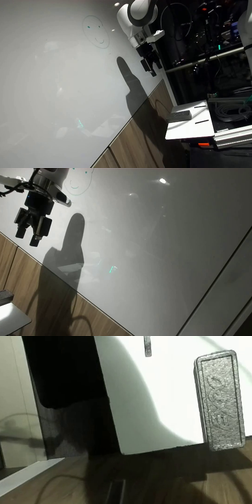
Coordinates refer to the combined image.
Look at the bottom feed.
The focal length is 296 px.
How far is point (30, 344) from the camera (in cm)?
47.8
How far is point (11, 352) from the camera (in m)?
1.256
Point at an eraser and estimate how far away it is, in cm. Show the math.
Pixel: (221, 402)
Edges: (213, 352), (225, 449)
Span in the image = √((225 - 213)² + (449 - 352)²) = 98 px
Actual span ≈ 13.2 cm
Depth = focal length · actual span / span in the image = 296 · 13.2 / 98 = 39.9 cm
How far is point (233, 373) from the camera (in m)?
0.395
